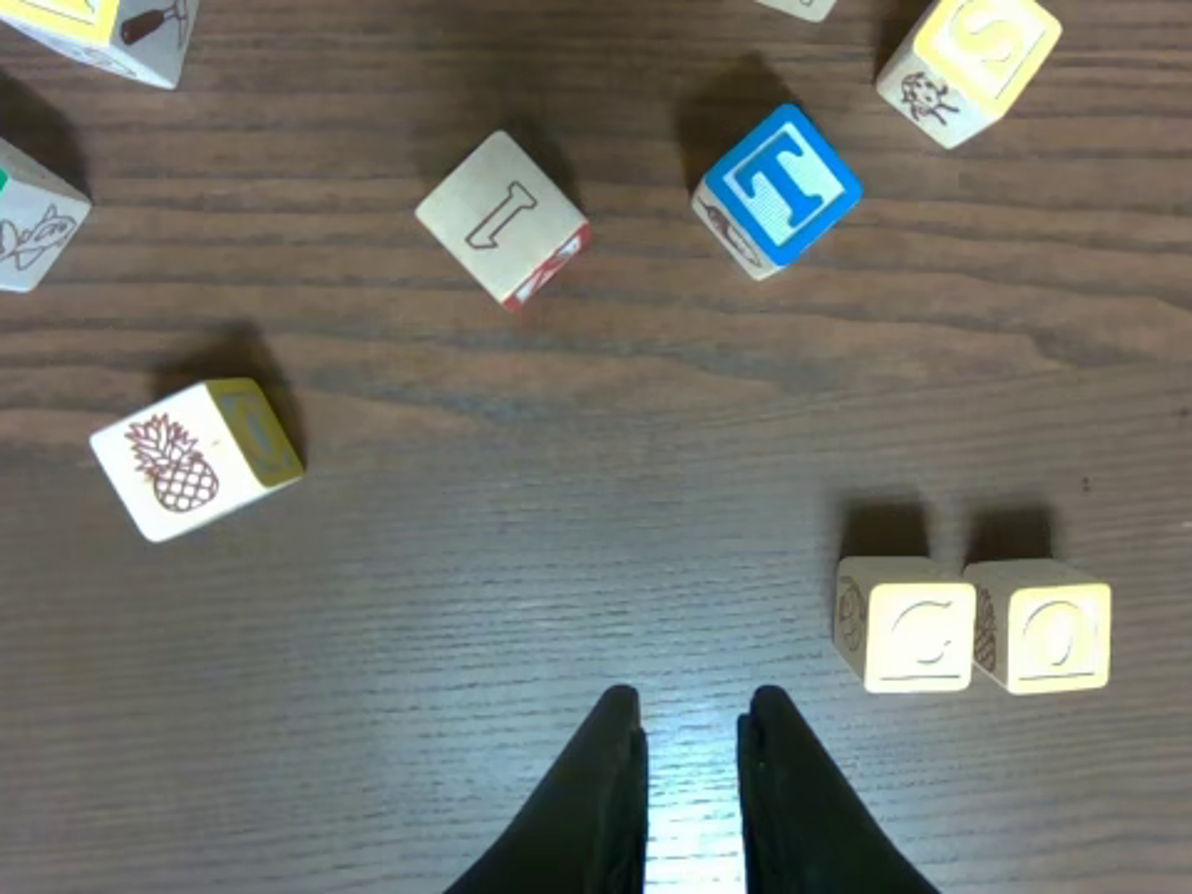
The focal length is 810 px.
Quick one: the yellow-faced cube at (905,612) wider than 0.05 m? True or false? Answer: false
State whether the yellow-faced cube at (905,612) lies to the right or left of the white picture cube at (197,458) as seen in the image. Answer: right
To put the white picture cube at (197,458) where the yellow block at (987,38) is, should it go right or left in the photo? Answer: right
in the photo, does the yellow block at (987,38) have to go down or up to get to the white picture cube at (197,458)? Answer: down
